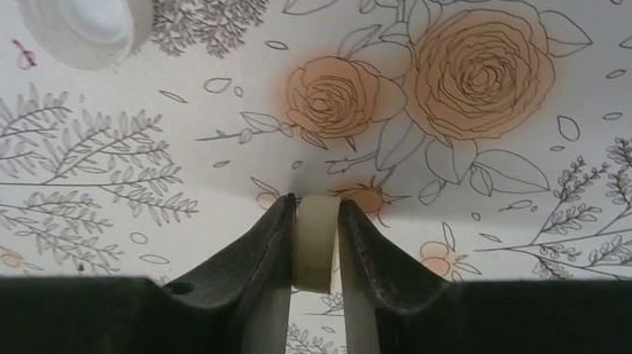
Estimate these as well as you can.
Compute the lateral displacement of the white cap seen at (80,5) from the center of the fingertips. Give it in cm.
left: 6.4 cm

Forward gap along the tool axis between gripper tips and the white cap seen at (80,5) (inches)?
about 1.1 in

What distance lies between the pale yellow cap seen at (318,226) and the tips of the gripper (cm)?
about 1.2 cm

